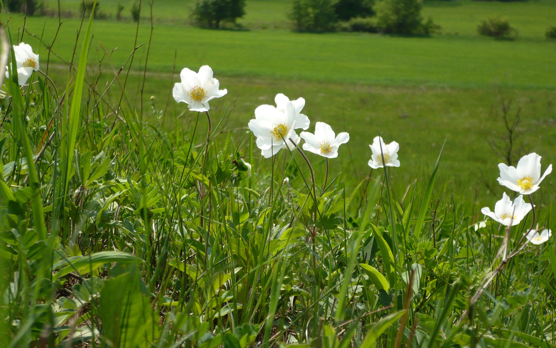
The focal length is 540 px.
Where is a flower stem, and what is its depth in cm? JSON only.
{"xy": [309, 166], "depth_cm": 50.8}
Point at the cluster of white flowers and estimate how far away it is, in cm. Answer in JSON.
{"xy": [522, 186], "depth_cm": 55.8}
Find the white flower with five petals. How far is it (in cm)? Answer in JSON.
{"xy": [278, 125], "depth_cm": 54.4}
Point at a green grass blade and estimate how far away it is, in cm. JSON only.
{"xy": [427, 197], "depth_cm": 52.7}
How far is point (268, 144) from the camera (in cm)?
54.3
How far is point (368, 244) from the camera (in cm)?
56.2
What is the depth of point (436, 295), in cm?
49.2
